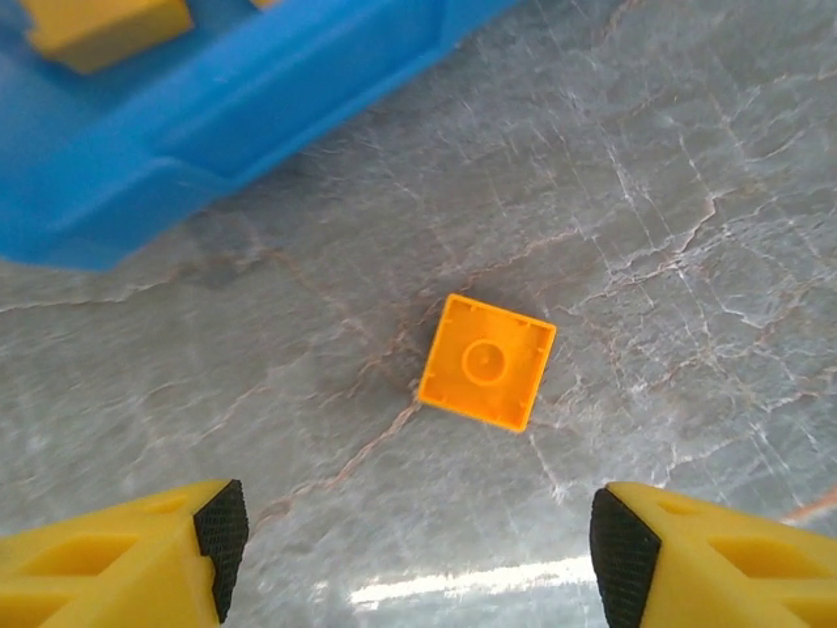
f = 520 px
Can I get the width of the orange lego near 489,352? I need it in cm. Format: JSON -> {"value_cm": 3.1}
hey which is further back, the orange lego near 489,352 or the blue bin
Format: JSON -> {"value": "orange lego"}
